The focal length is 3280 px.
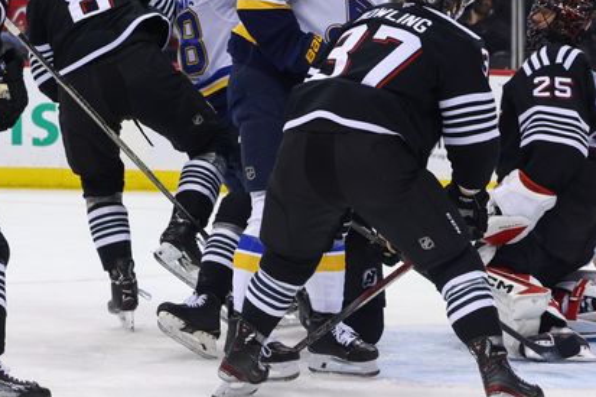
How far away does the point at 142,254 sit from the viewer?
1314 centimetres

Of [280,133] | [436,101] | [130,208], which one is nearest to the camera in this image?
[436,101]

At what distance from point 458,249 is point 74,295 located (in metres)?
4.23

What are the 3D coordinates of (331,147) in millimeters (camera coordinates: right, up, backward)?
(72, 110, -7147)

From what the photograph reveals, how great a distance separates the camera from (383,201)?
278 inches

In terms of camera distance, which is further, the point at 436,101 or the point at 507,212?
the point at 507,212

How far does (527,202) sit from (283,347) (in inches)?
43.5

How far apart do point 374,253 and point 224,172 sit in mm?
997

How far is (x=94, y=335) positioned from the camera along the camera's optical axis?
31.9 ft

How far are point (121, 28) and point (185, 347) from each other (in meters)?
0.93

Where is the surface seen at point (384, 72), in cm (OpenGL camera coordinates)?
(19, 27, -711)

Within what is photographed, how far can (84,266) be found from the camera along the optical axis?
12.4 m

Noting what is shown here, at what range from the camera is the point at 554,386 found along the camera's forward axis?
27.0 ft

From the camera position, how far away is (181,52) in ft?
33.3

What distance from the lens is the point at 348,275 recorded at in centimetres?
902

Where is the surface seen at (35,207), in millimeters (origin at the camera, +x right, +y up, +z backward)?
(-1281, -42, -16003)

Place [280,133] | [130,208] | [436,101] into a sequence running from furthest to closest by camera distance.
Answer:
[130,208] → [280,133] → [436,101]

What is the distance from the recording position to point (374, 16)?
729cm

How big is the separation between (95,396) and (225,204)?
128 centimetres

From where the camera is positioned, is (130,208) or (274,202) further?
(130,208)

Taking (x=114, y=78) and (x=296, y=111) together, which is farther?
(x=114, y=78)

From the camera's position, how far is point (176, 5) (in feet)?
33.2

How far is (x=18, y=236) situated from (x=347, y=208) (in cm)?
681
